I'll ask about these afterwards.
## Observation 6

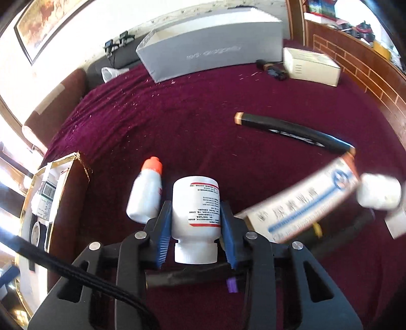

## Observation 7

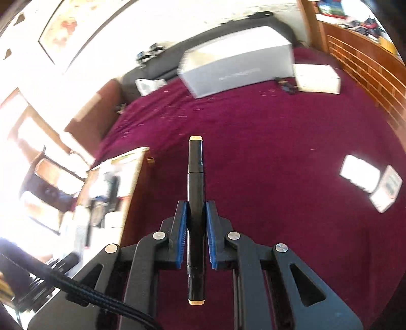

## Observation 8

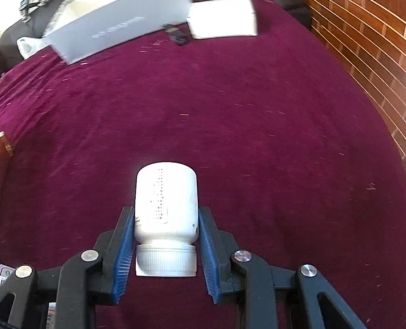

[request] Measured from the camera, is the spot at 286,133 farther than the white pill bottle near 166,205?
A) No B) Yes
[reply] B
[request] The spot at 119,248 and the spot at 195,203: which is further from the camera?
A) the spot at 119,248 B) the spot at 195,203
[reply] B
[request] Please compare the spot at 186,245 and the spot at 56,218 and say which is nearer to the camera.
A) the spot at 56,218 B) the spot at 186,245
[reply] B
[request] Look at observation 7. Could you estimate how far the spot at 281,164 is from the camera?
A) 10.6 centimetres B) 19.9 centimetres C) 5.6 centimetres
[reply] B
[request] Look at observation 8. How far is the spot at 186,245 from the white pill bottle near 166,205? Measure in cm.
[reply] 2.1 centimetres
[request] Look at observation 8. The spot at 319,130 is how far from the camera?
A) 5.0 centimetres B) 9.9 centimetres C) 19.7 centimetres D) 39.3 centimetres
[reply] C
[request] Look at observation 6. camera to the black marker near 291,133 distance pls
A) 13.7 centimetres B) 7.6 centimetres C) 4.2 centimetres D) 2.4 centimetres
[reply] A
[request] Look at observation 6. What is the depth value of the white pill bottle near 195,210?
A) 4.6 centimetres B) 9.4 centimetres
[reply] B
